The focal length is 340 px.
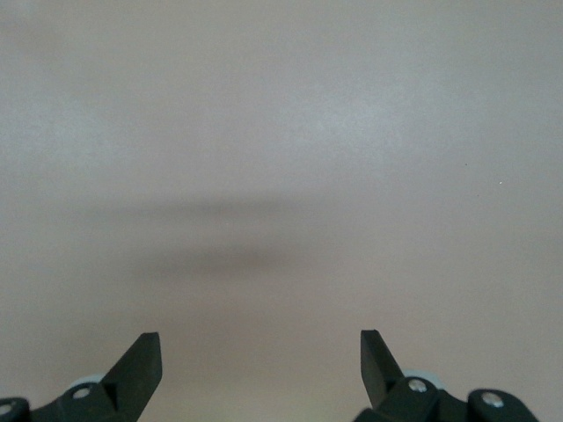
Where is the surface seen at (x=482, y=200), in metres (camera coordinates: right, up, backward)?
(0.334, 0.019, -0.568)

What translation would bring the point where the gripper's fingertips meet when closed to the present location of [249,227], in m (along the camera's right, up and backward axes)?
(-0.049, 0.034, -0.432)

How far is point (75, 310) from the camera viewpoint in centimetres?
63.6

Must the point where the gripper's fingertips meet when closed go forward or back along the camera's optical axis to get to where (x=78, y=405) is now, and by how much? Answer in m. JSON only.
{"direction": "back", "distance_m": 0.066}

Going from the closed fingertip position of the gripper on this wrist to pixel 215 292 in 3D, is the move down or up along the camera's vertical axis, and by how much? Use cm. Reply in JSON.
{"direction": "down", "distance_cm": 8.5}

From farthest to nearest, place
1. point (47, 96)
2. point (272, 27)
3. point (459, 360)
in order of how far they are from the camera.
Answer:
point (459, 360)
point (47, 96)
point (272, 27)

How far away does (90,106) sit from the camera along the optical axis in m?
0.576

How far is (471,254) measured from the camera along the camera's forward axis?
22.97 inches

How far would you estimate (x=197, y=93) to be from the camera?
0.564 m

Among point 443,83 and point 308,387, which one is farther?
point 308,387

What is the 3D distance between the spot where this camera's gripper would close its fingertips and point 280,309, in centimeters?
46.7

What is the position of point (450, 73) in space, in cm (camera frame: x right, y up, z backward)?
(26.7, 22.2, -53.9)

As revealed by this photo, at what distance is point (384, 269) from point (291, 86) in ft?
1.146

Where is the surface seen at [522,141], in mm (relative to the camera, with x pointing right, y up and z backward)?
(389, 116, -550)

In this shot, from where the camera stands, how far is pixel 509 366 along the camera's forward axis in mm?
612

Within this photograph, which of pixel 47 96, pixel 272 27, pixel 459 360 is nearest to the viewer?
pixel 272 27

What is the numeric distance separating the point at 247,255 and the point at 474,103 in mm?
453

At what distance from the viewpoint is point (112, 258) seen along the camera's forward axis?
61.7 centimetres

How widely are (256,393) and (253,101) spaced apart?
1.755ft

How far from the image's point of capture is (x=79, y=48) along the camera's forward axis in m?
0.562

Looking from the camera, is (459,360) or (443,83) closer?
(443,83)

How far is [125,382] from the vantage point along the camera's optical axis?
0.381 ft

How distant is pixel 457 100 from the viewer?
545 mm

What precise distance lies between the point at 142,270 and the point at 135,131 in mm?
247

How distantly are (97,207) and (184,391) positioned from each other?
1.265ft

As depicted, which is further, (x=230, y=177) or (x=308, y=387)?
(x=308, y=387)

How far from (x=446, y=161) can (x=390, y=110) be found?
0.415 feet
